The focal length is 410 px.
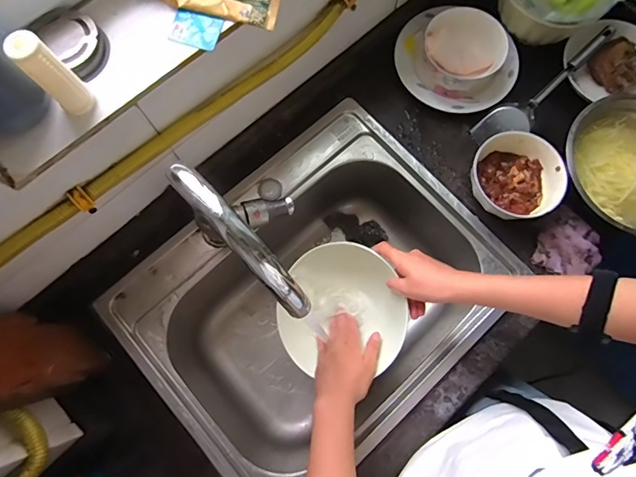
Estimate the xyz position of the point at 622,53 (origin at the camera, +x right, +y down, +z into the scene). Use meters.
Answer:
(0.546, -0.331, 0.716)

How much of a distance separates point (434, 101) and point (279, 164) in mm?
290

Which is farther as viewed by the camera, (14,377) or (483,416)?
(483,416)

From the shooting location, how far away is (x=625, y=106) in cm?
65.7

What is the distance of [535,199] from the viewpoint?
64.0 centimetres

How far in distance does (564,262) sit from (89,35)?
0.712m

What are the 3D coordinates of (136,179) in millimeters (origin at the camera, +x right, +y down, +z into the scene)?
(-261, -85, 603)

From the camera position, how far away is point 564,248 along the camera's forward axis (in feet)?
2.096

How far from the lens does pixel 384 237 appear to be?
823 mm

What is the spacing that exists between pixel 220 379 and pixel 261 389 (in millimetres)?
83

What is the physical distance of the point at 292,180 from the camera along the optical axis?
70.2cm

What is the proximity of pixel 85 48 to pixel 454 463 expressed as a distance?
24.60 inches

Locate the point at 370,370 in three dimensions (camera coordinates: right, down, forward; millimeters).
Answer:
(72, 179, 553)

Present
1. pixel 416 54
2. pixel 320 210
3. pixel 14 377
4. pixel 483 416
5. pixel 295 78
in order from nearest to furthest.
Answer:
pixel 14 377, pixel 483 416, pixel 295 78, pixel 416 54, pixel 320 210

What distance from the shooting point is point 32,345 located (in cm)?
50.1

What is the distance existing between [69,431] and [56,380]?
9.9 cm

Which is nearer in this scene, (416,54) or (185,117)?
(185,117)

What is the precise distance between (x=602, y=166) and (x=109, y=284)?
2.634 feet

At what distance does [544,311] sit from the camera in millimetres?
429

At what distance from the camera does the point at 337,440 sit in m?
0.458

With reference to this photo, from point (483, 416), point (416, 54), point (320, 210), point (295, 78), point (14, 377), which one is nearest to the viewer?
point (14, 377)

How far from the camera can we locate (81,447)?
55.3cm

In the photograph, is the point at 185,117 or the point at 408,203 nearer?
the point at 185,117
